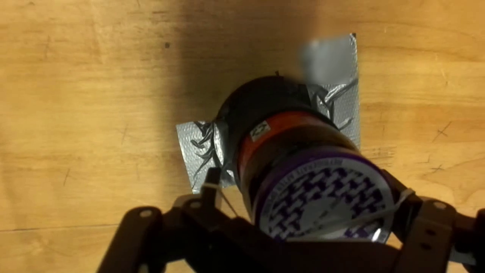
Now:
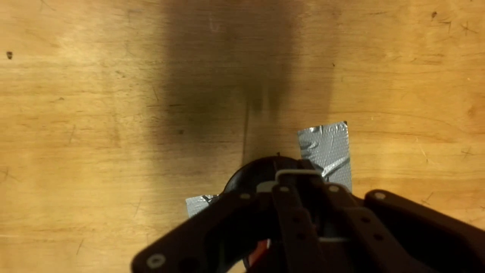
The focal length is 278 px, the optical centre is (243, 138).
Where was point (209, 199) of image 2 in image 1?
[201, 126]
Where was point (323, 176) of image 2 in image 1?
[327, 100]
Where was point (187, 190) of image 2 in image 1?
[176, 115]
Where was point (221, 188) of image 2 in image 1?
[215, 113]
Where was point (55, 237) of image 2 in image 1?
[40, 165]
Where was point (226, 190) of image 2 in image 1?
[219, 115]
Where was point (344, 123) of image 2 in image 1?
[353, 35]
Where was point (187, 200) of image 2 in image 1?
[177, 126]
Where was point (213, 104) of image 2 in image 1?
[202, 12]
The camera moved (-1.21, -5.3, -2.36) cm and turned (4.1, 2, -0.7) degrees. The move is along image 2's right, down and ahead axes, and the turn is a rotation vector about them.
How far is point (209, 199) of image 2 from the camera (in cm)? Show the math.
Same point in image 1: (201, 126)
Lens distortion: small
With the camera's turn undone = (201, 126) rotated by (-4.1, -2, 0.7) degrees = (191, 145)
Disparity in y = 145 − 199 = -54 px
Pixels from centre = 145 − 138 = 7 px
Depth = (focal length × move down − pixels from centre × move ahead) ÷ disparity = (278 × (-5.3) − 7 × (-2.36)) ÷ (-54) = (-1473.4 − (-16.52)) ÷ (-54) = -1456.88 ÷ (-54) = 27.0 cm
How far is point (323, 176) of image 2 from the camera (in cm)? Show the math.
Same point in image 1: (327, 100)
Lens distortion: small
With the camera's turn undone = (327, 100) rotated by (-4.1, -2, 0.7) degrees = (316, 121)
Disparity in y = 121 − 176 = -55 px
Pixels from centre = 121 − 138 = -17 px
Depth = (focal length × move down − pixels from centre × move ahead) ÷ disparity = (278 × (-5.3) − (-17) × (-2.36)) ÷ (-55) = (-1473.4 − 40.12) ÷ (-55) = -1513.52 ÷ (-55) = 27.5 cm
